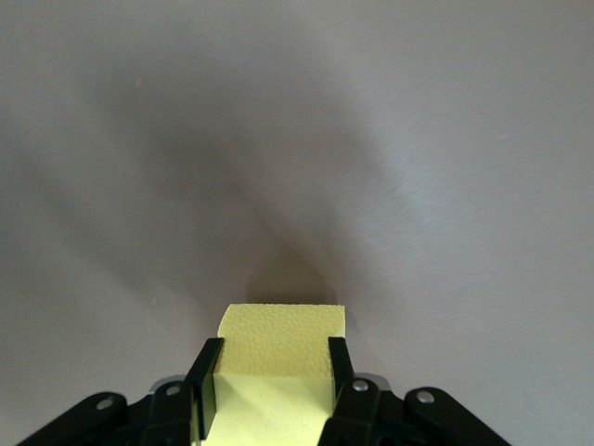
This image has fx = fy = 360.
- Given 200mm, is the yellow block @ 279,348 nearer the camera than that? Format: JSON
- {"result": true}
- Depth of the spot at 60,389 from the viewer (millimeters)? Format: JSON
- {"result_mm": 215}
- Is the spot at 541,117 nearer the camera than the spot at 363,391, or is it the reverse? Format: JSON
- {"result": "spot at 363,391"}
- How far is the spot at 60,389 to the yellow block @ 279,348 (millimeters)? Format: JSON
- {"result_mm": 157}
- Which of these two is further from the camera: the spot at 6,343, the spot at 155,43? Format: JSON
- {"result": "spot at 6,343"}
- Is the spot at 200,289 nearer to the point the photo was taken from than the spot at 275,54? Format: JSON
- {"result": false}
